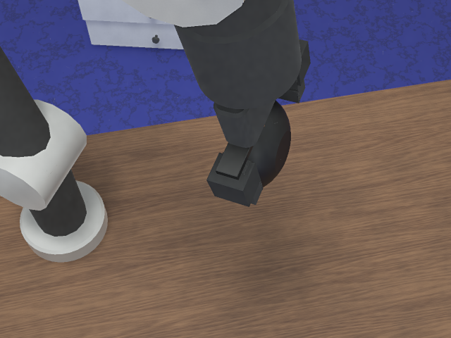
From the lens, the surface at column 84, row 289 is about 82.4 cm away.
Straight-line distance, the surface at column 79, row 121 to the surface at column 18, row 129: 148.5 cm.
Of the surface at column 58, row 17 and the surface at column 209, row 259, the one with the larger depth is the surface at column 58, row 17.
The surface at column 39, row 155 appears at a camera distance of 67.4 cm.
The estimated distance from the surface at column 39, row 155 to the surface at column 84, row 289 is 23.5 cm.
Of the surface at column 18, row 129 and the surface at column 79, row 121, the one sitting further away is the surface at column 79, row 121.
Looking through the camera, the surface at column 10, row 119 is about 62.3 cm away.
